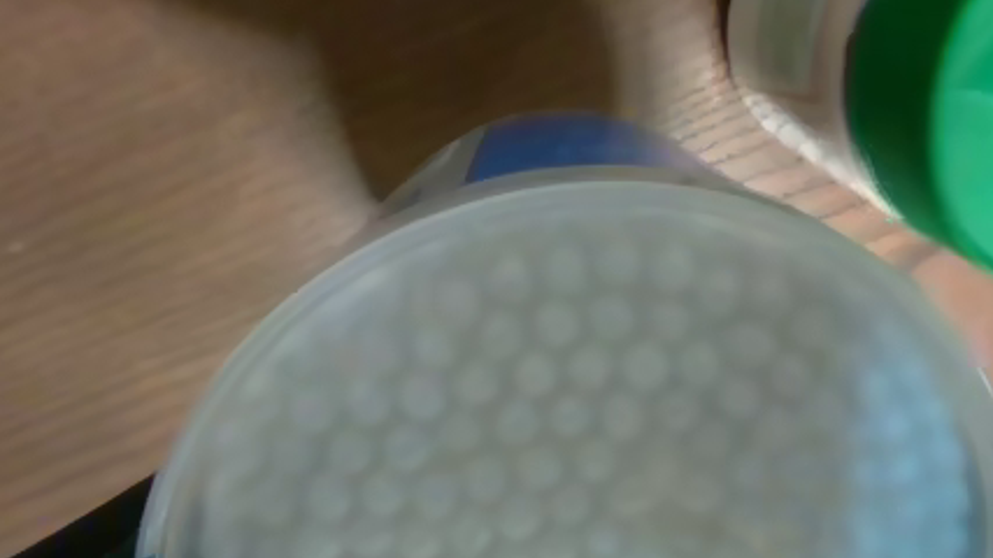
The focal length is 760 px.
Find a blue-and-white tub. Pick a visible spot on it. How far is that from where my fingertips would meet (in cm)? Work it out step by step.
Where the fingertips would meet: at (593, 459), depth ≈ 9.5 cm
Blue-and-white tub: at (584, 412), depth ≈ 6.9 cm
Ahead = object depth - fingertip depth = 6.9 - 9.5 = -2.6 cm
Right of the fingertips ≈ 0.0 cm
Down from the fingertips ≈ -1.4 cm
Total distance = √(ahead² + right² + down²) = √((-2.6)² + 0.0² + (-1.4)²) = 3.0 cm
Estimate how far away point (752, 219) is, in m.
0.068
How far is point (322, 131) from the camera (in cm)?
16.7
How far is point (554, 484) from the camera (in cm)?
6.9
